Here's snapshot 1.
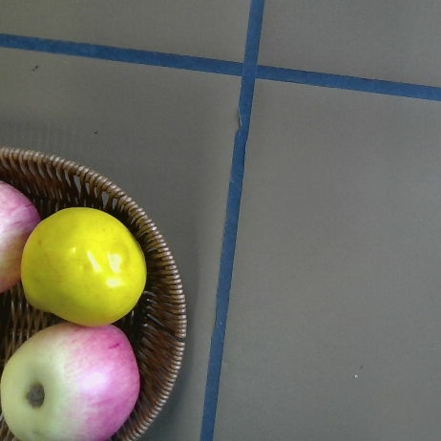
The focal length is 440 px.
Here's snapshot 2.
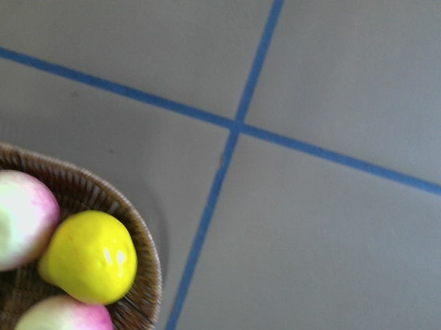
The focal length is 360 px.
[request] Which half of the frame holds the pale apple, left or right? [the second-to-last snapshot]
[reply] Left.
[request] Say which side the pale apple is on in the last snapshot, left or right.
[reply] Left.
